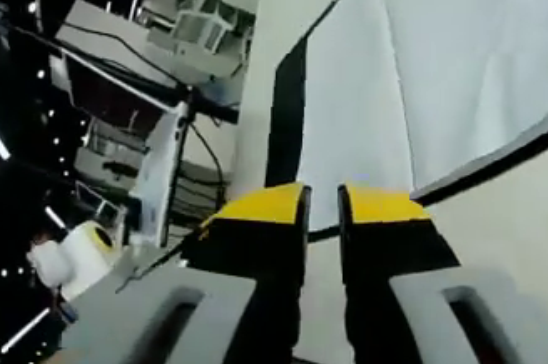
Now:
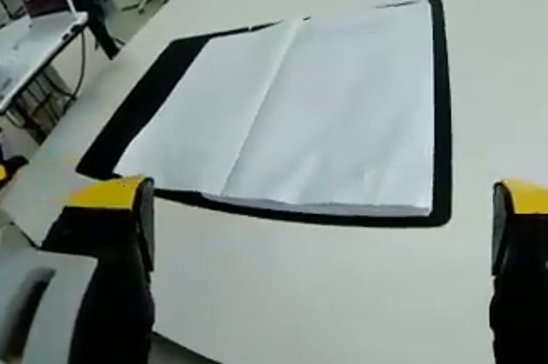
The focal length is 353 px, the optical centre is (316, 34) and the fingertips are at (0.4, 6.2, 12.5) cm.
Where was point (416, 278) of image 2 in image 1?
out of view
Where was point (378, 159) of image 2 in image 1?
out of view
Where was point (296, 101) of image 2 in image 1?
[428, 31]
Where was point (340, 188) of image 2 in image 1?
[546, 90]
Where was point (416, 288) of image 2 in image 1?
out of view
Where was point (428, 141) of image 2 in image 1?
out of view
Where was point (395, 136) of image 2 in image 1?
out of view
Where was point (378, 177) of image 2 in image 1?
out of view
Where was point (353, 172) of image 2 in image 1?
[547, 63]
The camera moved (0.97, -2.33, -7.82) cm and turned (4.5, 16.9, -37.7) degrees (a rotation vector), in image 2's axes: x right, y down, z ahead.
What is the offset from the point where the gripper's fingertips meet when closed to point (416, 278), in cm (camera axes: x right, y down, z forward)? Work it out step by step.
Match in image 1: out of view, so can't triangulate
Estimated depth: about 19.3 cm
Right of the camera: about 6.9 cm
Down from the camera: about 16.8 cm
Offset = (right, down, depth) - fingertips = (6.9, 16.8, 19.3) - (0.4, 6.2, 12.5) = (6.5, 10.6, 6.8) cm
Between the fingers? no
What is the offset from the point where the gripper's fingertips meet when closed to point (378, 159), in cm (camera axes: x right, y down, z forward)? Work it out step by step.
Match in image 1: out of view, so can't triangulate
Estimated depth: about 27.4 cm
Right of the camera: about 5.1 cm
Down from the camera: about 10.3 cm
Offset = (right, down, depth) - fingertips = (5.1, 10.3, 27.4) - (0.4, 6.2, 12.5) = (4.7, 4.1, 14.9) cm
Between the fingers? no
